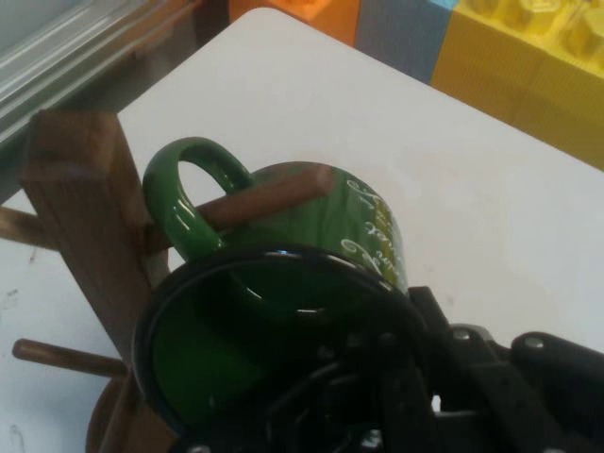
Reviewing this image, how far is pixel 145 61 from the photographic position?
2.828 ft

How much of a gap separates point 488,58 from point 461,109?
327 mm

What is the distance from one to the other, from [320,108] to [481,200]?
18.8 cm

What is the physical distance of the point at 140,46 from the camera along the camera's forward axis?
82.8 centimetres

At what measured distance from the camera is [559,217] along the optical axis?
21.10 inches

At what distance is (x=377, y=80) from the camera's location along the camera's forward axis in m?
0.621

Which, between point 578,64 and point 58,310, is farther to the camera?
point 578,64

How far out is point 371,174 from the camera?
1.805ft

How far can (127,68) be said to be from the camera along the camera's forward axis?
32.70 inches

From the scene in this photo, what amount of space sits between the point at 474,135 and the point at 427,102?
61mm

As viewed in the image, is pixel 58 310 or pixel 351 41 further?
pixel 351 41

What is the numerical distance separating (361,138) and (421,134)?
0.202 feet

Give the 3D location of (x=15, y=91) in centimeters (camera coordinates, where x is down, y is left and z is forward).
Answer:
(-15.5, 32.9, 66.1)

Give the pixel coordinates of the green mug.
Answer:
[273,311]

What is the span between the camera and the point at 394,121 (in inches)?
23.21

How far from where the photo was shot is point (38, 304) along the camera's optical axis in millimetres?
458

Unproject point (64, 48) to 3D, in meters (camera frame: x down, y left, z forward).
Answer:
(-0.217, 0.290, 0.704)

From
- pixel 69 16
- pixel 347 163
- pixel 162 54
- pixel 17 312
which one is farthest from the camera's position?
pixel 162 54

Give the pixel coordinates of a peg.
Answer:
(269, 195)
